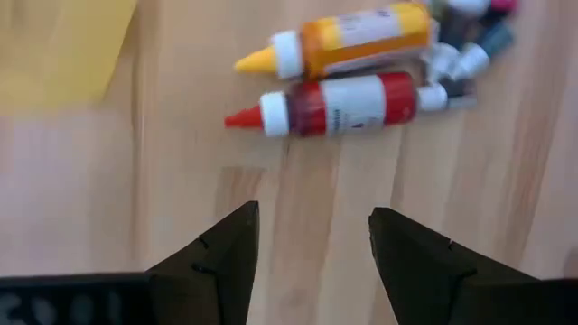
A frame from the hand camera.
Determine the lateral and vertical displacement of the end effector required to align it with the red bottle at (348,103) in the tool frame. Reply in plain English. 23 millimeters right and 31 millimeters up, roughly.
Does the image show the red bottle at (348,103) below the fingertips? No.
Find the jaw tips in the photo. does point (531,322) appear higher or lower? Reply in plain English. In the photo, point (531,322) appears lower than the jaw tips.
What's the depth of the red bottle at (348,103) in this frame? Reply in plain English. About 174 millimeters from the camera.
